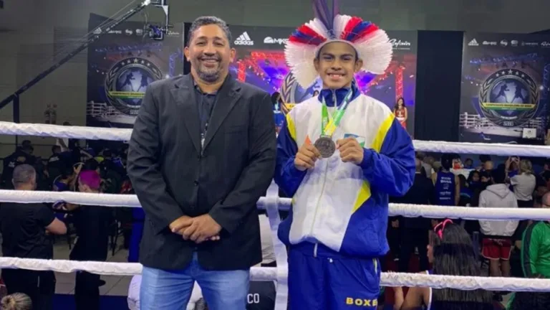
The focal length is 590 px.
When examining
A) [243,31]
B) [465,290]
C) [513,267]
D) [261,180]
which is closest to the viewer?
[261,180]

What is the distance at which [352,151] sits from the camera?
5.87 ft

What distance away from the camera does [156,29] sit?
9.77 meters

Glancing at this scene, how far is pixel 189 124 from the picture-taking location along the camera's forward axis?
1843 millimetres

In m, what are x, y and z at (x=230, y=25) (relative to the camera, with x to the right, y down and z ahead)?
(-0.81, -2.33, 10.66)

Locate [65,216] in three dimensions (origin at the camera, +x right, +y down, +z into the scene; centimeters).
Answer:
(-188, 55, 530)

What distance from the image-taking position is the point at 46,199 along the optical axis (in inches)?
92.7

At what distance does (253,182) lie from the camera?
1820 millimetres

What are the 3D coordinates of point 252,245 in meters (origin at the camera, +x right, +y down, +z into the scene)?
(-0.07, 0.29, 1.88)

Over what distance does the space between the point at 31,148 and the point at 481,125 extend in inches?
291

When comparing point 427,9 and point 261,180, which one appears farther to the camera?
point 427,9

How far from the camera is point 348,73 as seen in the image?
1.97m

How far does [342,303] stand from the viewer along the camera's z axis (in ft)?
6.06

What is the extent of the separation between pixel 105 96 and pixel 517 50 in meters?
7.27

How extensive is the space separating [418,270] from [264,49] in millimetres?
6480

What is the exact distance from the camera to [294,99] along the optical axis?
1041cm

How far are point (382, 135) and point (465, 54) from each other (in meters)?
9.06

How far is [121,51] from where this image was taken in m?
10.5

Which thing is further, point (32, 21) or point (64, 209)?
point (32, 21)

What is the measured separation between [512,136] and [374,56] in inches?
360

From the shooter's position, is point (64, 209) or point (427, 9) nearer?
point (64, 209)

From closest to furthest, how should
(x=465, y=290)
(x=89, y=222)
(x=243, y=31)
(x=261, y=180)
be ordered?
(x=261, y=180) → (x=465, y=290) → (x=89, y=222) → (x=243, y=31)

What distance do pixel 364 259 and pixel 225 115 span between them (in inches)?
25.0
